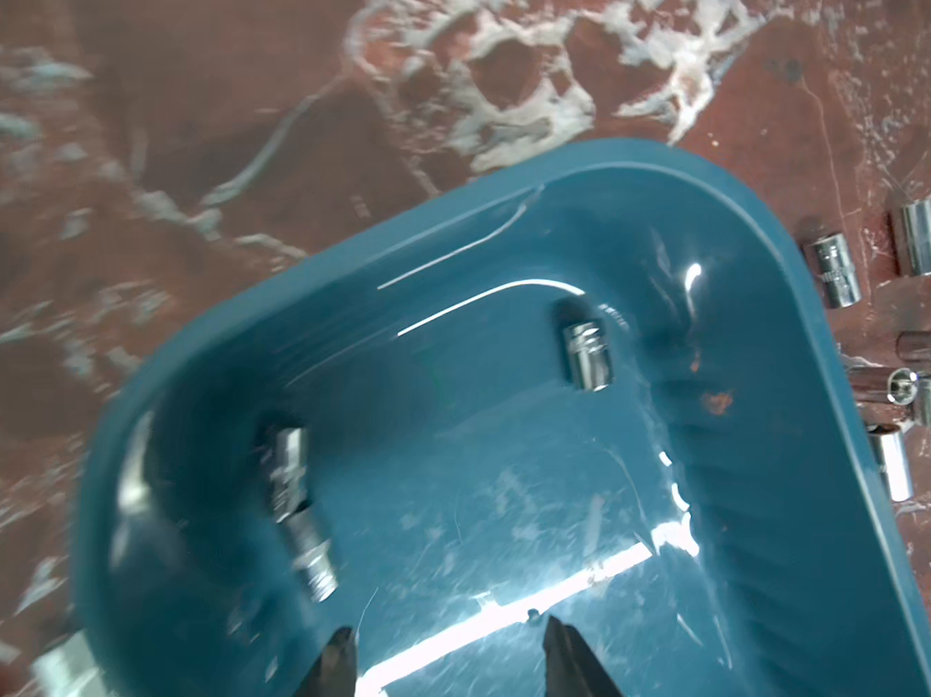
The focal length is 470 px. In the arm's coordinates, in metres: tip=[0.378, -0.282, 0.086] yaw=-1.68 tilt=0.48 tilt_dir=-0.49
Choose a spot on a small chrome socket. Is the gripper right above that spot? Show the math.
Small chrome socket: pixel (921, 346)
Where the gripper would land: (419, 533)
Error right in the image: about 0.199 m
Error up in the image: about 0.059 m
Image right, in the arm's axes = (cos(yaw), sin(yaw)) = (cos(-1.68), sin(-1.68)) = (-0.109, -0.994)
Image up, in the arm's axes = (-sin(yaw), cos(yaw)) = (0.994, -0.109)
Move = error right * image right + error up * image up = 0.199 * (-0.109, -0.994) + 0.059 * (0.994, -0.109) = (0.037, -0.204) m
Target = tip + move = (0.378, -0.282) + (0.037, -0.204) = (0.415, -0.486) m
Distance to move = sqrt(0.037^2 + (-0.204)^2) = 0.207 m
Lined up (within 0.02 m)? 0.207 >= 0.02, so no
